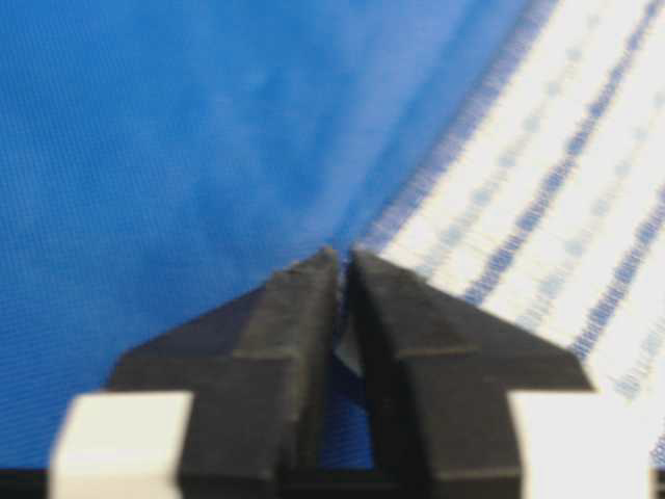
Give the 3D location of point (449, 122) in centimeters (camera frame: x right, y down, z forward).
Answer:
(3.5, -3.4, 18.1)

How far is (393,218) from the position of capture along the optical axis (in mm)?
175

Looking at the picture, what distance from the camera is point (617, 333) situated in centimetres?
17.1

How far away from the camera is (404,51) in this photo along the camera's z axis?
0.178 meters

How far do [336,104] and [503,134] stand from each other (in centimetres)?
4.7

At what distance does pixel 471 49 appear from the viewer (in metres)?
0.182

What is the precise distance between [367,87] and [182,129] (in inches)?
1.94

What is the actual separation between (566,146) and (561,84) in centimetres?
1.8

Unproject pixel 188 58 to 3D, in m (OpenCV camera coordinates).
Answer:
(-0.035, -0.050, 0.175)

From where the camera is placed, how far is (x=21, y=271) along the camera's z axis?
0.156 meters

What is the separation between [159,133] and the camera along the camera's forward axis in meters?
0.168

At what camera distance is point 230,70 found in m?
0.174

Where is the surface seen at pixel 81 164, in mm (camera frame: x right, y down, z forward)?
(-60, -20, 165)

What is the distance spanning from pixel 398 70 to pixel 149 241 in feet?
0.259

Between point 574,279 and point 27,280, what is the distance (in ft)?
0.449

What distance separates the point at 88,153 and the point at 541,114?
12.0cm

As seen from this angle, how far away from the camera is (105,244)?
0.159 metres

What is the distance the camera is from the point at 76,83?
0.564ft
